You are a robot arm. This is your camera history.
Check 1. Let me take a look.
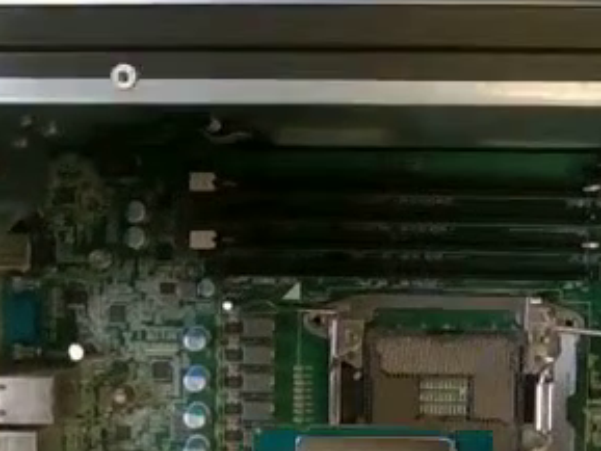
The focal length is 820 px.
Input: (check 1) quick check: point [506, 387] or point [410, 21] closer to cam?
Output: Point [410, 21]
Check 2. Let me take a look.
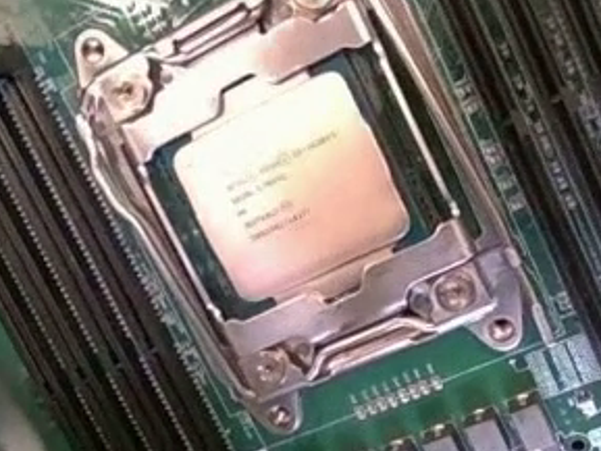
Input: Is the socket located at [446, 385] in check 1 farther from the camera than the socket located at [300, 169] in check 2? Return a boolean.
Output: True
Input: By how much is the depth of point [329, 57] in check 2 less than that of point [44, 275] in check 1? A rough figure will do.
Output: 6 inches
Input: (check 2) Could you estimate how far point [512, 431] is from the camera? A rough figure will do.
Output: Approximately 7 inches
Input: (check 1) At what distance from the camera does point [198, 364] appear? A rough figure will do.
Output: Approximately 12 inches
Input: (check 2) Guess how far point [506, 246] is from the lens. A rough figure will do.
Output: Approximately 7 inches
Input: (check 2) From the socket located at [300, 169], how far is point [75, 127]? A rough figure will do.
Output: Approximately 2 inches
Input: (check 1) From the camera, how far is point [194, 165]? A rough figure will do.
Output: Approximately 12 inches
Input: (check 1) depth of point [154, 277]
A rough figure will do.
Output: Approximately 12 inches
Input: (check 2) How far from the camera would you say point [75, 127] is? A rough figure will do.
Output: Approximately 8 inches
